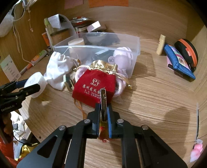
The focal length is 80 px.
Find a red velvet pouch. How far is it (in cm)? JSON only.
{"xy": [95, 85], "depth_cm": 14.2}
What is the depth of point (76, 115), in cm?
13.7
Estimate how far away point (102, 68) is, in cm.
15.4
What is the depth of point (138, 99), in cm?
15.1
